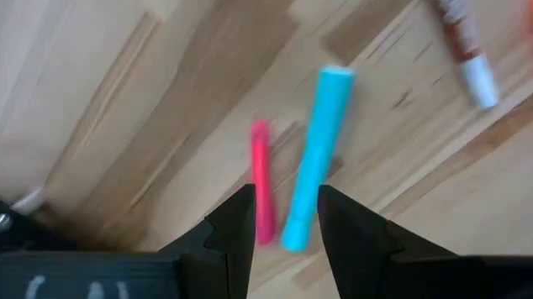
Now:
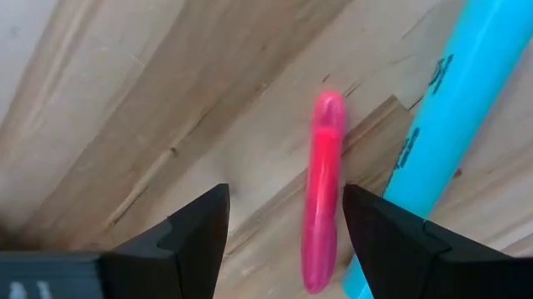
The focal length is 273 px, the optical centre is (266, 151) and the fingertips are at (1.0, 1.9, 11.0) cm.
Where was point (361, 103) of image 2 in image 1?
[278, 126]
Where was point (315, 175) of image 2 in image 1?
[257, 171]
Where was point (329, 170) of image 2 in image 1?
[264, 167]
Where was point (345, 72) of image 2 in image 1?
[266, 110]
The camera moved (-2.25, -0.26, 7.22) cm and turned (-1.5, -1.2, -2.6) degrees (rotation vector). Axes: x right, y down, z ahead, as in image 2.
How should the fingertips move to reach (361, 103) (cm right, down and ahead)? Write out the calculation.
In image 1: (278, 126)
Lens distortion: small
With the camera's turn undone = (278, 126) rotated by (1.5, 1.2, 2.6) degrees = (285, 119)
Shift in x = 285 - 361 = -76 px
Pixels from centre = 285 - 266 = 19 px
Depth = (focal length · move right - pixels from centre · move ahead) / shift = (273 · (-2.25) - 19 · 7.22) / (-76) = (-614.25 - 137.18) / (-76) = -751.43 / (-76) = 9.9 cm
Right of the camera = (x - centre x) · depth / focal length = (361 - 266) · 9.9 / 273 = 3.4 cm
Down from the camera = (y - centre y) · depth / focal length = (103 - 151) · 9.9 / 273 = -1.7 cm
From the fingertips = (right, down, depth) - fingertips = (3.4, -1.7, 9.9) - (1.0, 1.9, 11.0) = (2.4, -3.6, -1.1) cm
Between the fingers? no
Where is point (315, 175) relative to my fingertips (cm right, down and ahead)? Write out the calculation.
In image 1: (257, 171)
Lens distortion: small
With the camera's turn undone = (257, 171) rotated by (1.5, 1.2, 2.6) degrees = (262, 164)
Shift in x = 262 - 315 = -53 px
Pixels from centre = 262 - 266 = -4 px
Depth = (focal length · move right - pixels from centre · move ahead) / shift = (273 · (-2.25) - (-4) · 7.22) / (-53) = (-614.25 - (-28.88)) / (-53) = -585.37 / (-53) = 11.0 cm
Right of the camera = (x - centre x) · depth / focal length = (315 - 266) · 11.0 / 273 = 2.0 cm
Down from the camera = (y - centre y) · depth / focal length = (175 - 151) · 11.0 / 273 = 1.0 cm
From the fingertips = (right, down, depth) - fingertips = (2.0, 1.0, 11.0) - (1.0, 1.9, 11.0) = (1.0, -0.9, 0.0) cm
Between the fingers? yes
